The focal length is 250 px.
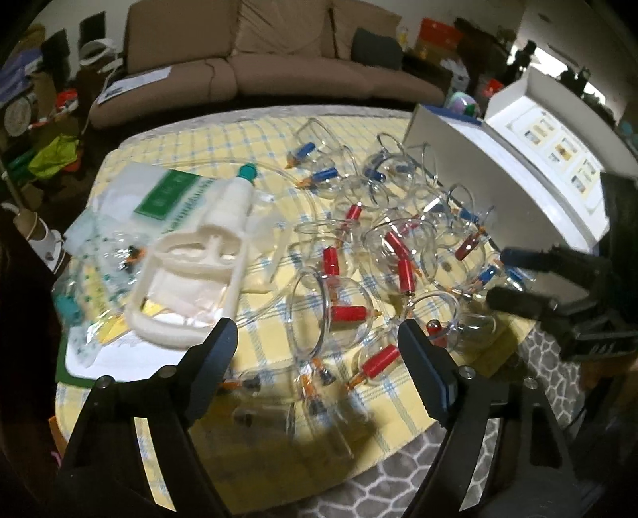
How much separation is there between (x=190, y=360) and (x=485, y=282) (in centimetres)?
30.7

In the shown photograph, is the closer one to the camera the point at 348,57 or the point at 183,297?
the point at 183,297

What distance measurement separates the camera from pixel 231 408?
14.9cm

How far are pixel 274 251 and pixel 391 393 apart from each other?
6.72 inches

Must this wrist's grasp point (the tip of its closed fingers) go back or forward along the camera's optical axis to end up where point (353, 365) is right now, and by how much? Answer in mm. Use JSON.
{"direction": "forward", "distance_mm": 55}

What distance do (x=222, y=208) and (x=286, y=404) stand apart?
0.172m

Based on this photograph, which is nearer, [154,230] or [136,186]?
[154,230]

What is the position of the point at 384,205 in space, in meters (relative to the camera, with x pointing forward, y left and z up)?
(0.309, -0.089, 0.068)

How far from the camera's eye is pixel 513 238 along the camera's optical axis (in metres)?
0.274

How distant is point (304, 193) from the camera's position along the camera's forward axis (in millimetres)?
296

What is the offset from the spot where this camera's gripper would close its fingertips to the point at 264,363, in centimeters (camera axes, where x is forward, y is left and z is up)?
(4.7, 4.1, -4.9)

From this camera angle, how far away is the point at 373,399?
17.1 centimetres

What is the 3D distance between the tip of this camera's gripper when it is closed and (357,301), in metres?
0.098

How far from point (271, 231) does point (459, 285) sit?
225 millimetres

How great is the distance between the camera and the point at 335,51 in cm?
114.0

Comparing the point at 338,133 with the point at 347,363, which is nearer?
the point at 347,363

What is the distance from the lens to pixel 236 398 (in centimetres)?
15.4

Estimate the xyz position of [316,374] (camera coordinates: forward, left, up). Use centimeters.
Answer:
(17.5, 0.0, -9.0)

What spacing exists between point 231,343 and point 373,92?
1.251 m

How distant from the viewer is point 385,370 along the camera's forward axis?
186 mm

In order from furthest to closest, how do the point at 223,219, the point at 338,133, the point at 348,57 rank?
the point at 348,57, the point at 338,133, the point at 223,219

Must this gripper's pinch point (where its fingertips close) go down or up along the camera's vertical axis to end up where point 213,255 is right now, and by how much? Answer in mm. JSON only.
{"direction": "up", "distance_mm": 37}

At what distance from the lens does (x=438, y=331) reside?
18.3 centimetres

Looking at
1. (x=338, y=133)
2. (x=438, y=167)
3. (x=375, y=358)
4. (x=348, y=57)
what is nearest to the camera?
(x=375, y=358)

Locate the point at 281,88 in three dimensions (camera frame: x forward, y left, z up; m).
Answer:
(0.797, 0.138, 0.665)

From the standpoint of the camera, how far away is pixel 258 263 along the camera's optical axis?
0.746 ft

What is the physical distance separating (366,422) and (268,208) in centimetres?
23.4
